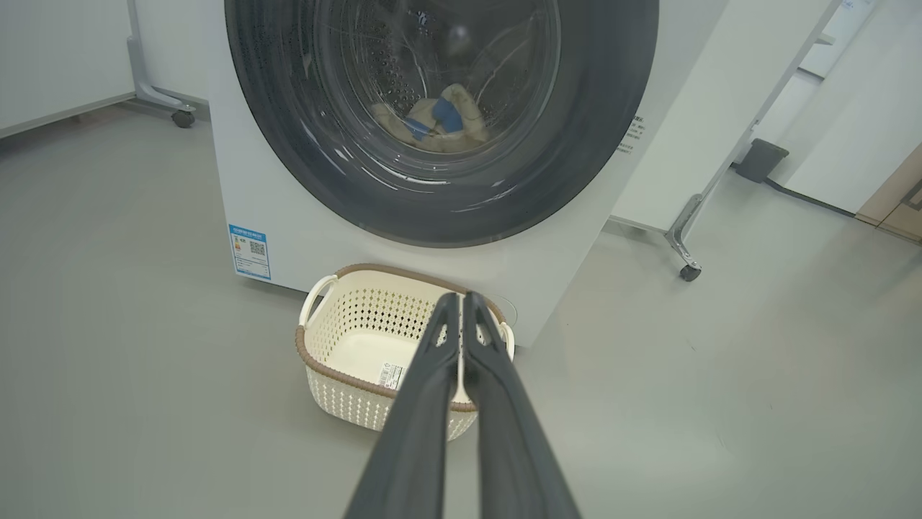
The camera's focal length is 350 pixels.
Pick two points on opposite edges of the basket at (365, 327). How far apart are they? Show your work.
Actual size ≈ 23.1 cm
Edge pixels: (318, 404), (401, 270)
Apparent size = √((401 − 318)² + (404 − 270)²) = 158 px
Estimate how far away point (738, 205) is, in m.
2.058
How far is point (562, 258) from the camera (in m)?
0.542
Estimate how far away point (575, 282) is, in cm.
93.9
